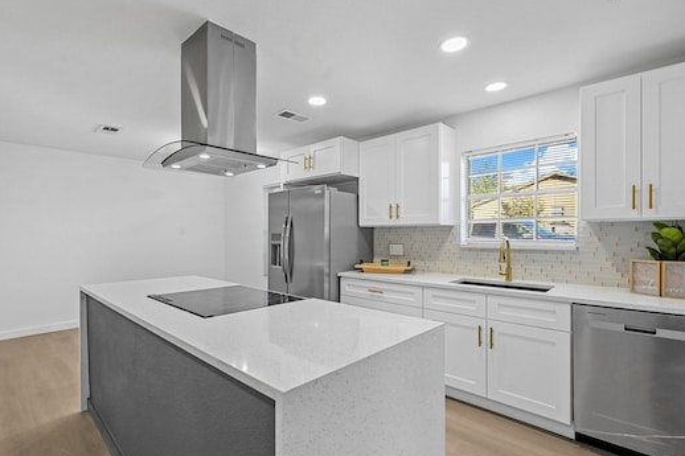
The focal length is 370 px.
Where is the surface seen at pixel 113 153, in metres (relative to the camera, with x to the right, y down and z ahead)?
(-3.22, -1.03, 5.05)

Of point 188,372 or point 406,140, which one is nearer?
point 188,372

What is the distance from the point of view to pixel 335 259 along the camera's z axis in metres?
3.73

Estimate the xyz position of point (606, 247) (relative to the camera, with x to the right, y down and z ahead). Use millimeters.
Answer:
(1911, 147, 2803)

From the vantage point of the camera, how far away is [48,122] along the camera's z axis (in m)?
3.66

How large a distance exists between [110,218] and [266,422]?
208 inches

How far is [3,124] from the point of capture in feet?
12.1

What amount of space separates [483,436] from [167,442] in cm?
191

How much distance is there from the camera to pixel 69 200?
15.8 feet

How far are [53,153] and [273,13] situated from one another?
14.4 ft

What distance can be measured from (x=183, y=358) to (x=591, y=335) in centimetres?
228

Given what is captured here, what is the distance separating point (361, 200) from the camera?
13.1 ft

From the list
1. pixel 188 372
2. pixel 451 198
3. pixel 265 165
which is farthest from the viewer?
pixel 451 198

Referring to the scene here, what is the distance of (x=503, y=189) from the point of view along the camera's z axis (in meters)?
3.40

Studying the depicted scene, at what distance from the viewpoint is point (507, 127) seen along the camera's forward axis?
3336mm

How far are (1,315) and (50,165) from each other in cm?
194

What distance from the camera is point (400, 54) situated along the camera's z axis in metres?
2.45

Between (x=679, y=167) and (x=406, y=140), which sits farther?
(x=406, y=140)

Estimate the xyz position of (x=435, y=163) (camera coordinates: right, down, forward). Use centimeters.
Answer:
(84, -59, 343)

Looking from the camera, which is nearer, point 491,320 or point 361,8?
point 361,8

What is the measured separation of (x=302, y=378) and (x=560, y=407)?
220 cm

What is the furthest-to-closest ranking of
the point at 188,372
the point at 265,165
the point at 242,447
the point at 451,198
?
the point at 451,198 > the point at 265,165 > the point at 188,372 > the point at 242,447

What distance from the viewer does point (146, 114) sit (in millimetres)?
3487
